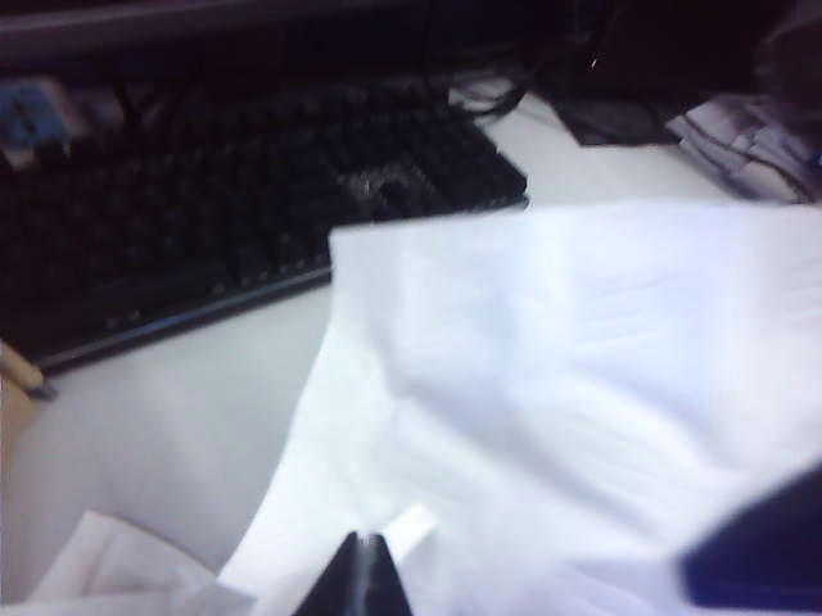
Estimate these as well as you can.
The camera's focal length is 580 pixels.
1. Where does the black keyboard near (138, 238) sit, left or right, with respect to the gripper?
left
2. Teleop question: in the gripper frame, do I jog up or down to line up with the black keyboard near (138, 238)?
down
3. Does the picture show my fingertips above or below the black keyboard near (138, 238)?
below
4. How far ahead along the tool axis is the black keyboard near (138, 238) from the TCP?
approx. 23.0 cm
